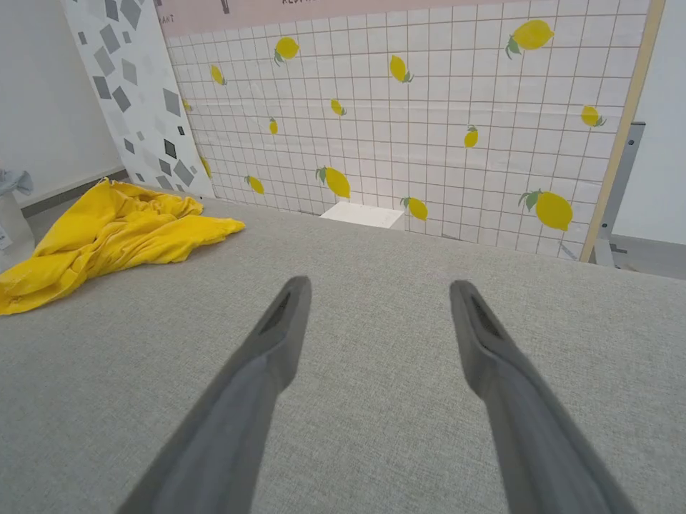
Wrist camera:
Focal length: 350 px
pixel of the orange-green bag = No orange-green bag in this image
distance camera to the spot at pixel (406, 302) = 31.3 centimeters
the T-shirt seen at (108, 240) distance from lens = 39.8 centimeters
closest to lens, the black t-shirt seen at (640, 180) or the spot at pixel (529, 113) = No black t-shirt in view
